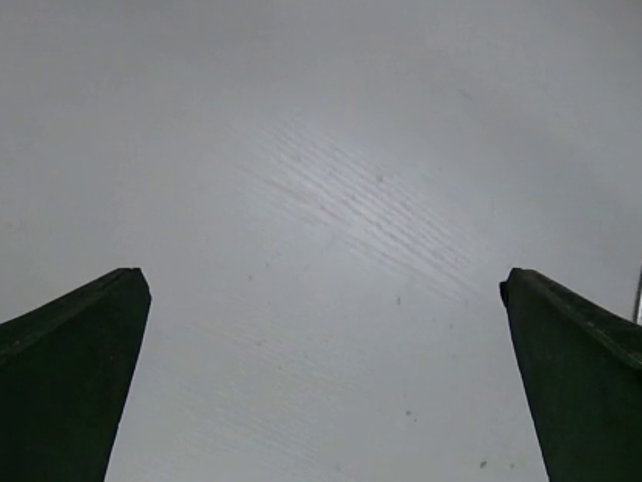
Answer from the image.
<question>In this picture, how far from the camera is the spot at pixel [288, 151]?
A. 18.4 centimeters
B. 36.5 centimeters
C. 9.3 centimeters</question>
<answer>B.</answer>
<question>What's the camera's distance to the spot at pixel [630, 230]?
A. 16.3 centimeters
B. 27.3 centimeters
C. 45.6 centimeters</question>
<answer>C.</answer>
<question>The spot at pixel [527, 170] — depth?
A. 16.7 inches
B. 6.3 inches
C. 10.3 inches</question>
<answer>A.</answer>
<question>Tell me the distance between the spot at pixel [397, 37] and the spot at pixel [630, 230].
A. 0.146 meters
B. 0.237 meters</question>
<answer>B.</answer>
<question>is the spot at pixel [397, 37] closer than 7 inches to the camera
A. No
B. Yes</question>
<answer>A.</answer>
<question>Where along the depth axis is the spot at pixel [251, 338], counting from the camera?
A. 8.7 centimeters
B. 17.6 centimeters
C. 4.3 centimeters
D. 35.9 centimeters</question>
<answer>D.</answer>
